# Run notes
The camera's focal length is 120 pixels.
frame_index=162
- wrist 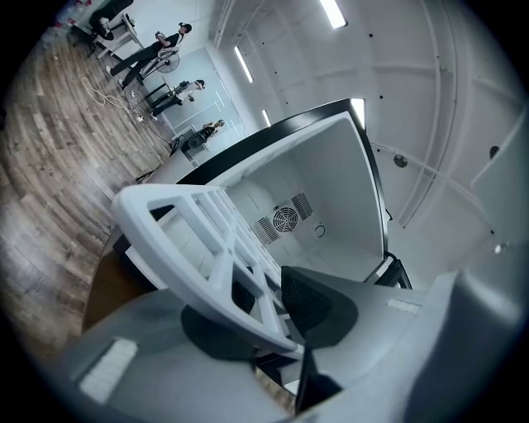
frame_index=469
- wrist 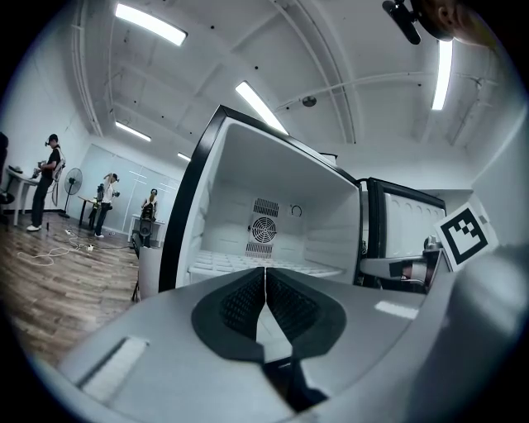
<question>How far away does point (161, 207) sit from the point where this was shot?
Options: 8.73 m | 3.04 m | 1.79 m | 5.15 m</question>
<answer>3.04 m</answer>
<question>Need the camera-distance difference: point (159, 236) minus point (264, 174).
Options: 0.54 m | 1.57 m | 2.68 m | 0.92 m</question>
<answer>2.68 m</answer>
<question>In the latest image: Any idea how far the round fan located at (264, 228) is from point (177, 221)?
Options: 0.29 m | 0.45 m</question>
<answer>0.29 m</answer>
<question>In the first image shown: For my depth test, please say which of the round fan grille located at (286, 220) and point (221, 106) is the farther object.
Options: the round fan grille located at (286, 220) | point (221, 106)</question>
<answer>point (221, 106)</answer>
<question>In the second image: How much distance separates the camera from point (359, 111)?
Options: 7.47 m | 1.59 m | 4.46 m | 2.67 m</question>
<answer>1.59 m</answer>
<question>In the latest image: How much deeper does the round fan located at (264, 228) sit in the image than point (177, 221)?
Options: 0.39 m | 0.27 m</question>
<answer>0.27 m</answer>
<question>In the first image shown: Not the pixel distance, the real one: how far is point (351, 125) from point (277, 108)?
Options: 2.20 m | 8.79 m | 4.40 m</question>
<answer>4.40 m</answer>
